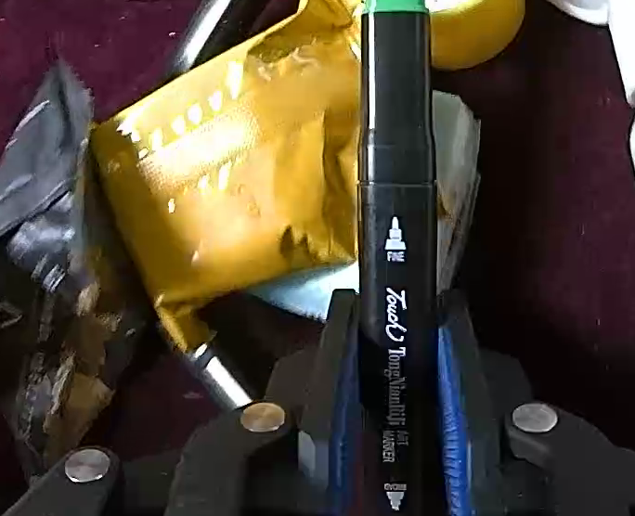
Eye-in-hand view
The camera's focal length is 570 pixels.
distance camera to point (x=538, y=504) (cm) = 6.8
sensor-to-point (x=565, y=284) distance (cm) = 12.4
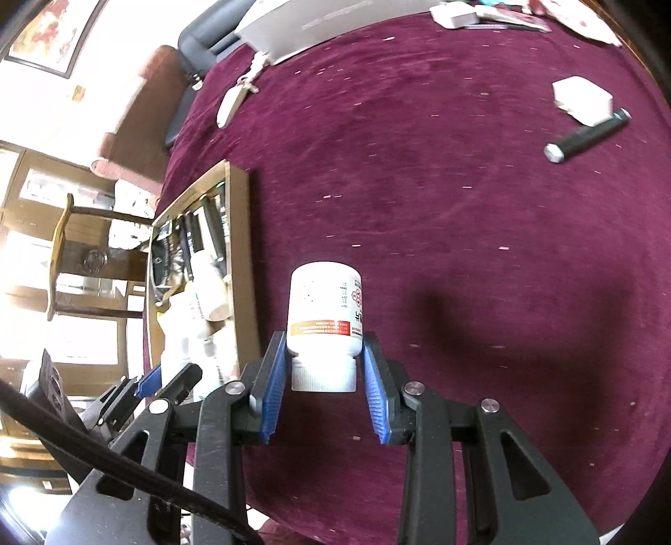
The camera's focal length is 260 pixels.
distance camera to point (x=313, y=78) (cm) = 26.3
sensor-to-point (x=440, y=85) distance (cm) = 17.9
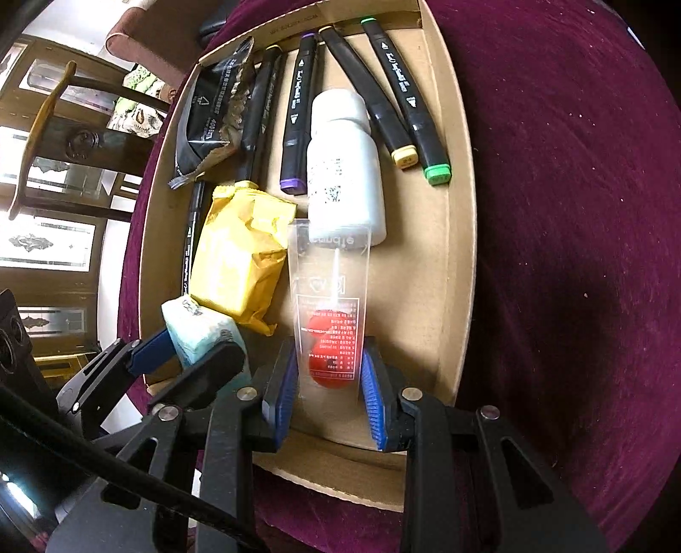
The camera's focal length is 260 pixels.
distance camera to point (x=164, y=152) (cm) = 16.2
sensor-to-point (x=261, y=314) distance (cm) = 14.0
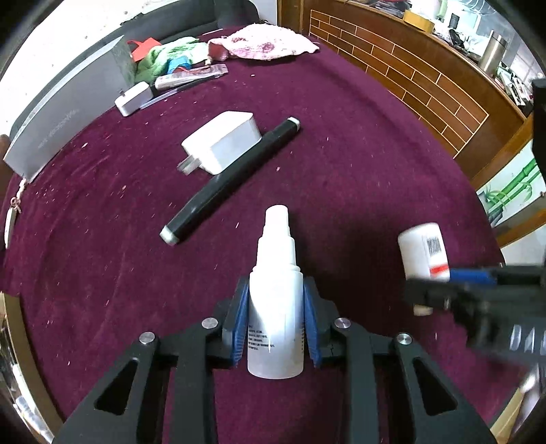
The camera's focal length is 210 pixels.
distance camera to point (x=201, y=246) (cm) = 14.0
sensor-to-point (x=422, y=112) distance (cm) = 52.2
